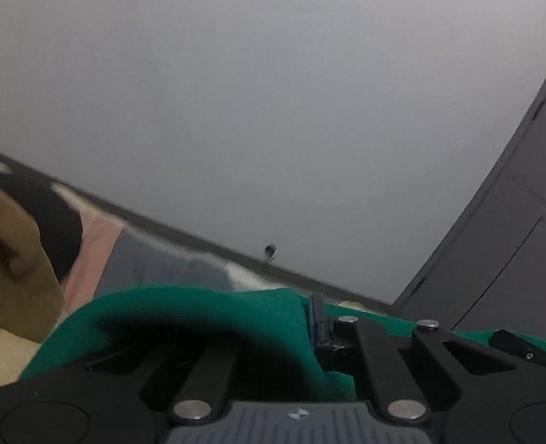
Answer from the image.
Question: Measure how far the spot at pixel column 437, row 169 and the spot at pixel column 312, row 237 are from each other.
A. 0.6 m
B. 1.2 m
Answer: A.

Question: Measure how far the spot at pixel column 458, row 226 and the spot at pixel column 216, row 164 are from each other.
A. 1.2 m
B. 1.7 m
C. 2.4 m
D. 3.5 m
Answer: A.

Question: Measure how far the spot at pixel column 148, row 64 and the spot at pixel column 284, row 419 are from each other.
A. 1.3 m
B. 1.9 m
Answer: A.

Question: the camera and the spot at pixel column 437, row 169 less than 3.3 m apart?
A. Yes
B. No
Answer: A.

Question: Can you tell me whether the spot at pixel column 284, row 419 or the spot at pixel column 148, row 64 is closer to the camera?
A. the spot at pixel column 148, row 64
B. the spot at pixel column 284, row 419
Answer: B.

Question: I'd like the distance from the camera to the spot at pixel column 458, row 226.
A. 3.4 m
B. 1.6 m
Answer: B.

